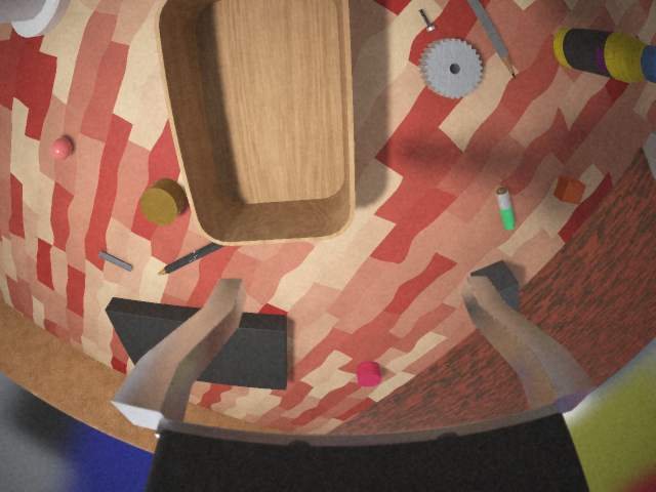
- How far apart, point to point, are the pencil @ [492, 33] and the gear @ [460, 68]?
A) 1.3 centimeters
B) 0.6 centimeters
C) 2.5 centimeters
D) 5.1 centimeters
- D
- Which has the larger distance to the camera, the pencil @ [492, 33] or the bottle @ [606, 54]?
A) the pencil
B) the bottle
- A
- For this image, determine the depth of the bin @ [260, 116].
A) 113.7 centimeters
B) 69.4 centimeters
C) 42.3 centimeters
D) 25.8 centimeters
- D
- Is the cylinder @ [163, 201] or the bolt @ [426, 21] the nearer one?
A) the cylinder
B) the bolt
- B
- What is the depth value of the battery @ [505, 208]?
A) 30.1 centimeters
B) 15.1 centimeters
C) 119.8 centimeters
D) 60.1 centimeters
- A
